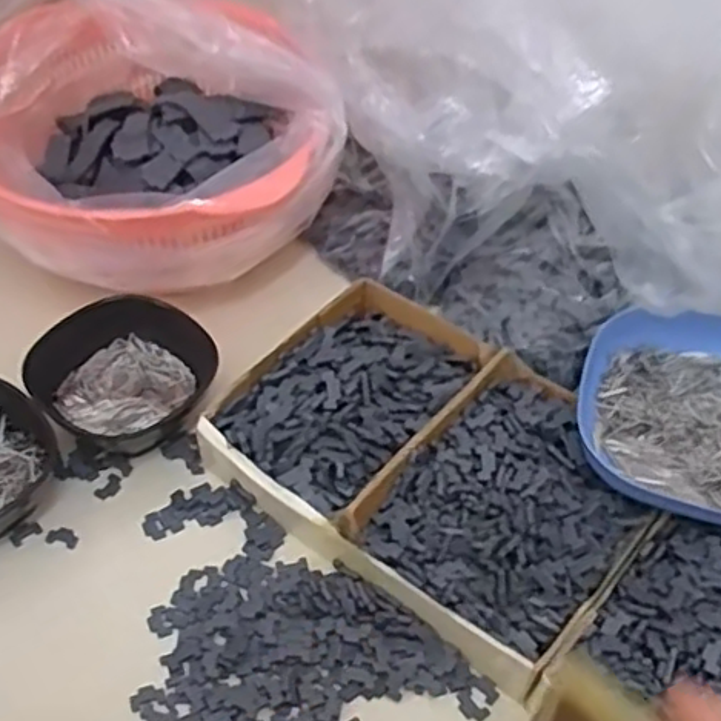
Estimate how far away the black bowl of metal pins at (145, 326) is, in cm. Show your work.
Edges: (177, 308), (70, 434)
Actual span: about 10.6 cm
Apparent span = sqrt((177 - 70)^2 + (434 - 308)^2) = 165 px
Focal length: about 850 px
Distance = focal length * actual span / apparent span = 850 * 10.6 / 165 = 54.6 cm
